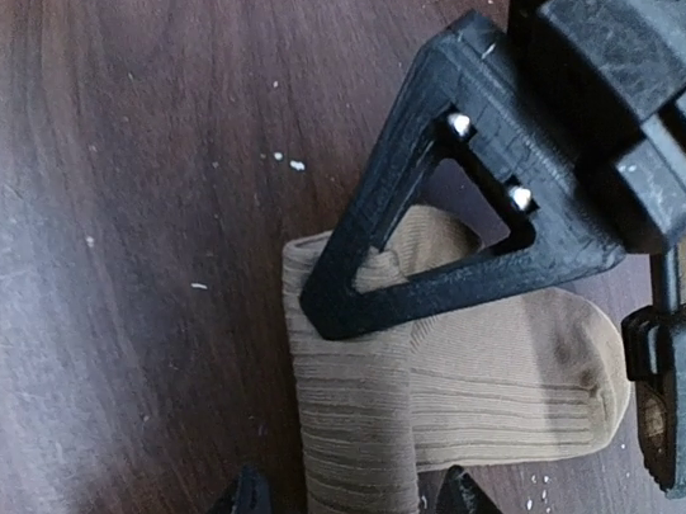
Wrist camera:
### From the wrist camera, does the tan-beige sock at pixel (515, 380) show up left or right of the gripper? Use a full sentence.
Compared with the jaws, the tan-beige sock at pixel (515, 380) is off to the right.

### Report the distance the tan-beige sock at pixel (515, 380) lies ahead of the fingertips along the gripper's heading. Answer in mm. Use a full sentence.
The axial distance from the jaws to the tan-beige sock at pixel (515, 380) is 63mm.

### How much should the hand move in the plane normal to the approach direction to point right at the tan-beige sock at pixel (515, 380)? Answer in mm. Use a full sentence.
To line the gripper up with the tan-beige sock at pixel (515, 380) in its own frame, it should move 66mm right and 21mm down.

